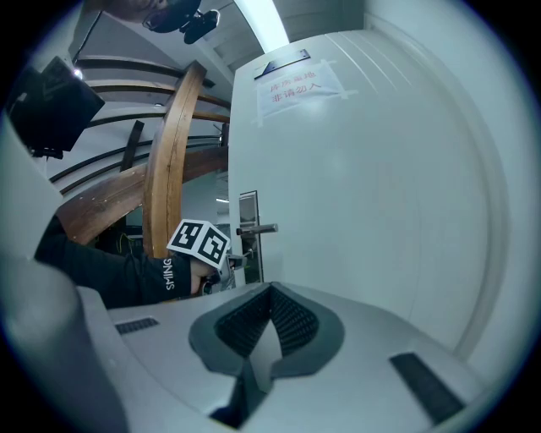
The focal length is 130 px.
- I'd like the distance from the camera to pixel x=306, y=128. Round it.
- ~0.33 meters
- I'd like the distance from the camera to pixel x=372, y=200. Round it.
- ~0.25 meters
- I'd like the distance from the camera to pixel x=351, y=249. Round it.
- ~0.27 meters
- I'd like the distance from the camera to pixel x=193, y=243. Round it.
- ~0.18 meters
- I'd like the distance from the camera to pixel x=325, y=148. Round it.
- ~0.30 meters
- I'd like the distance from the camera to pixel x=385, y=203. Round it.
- ~0.24 meters
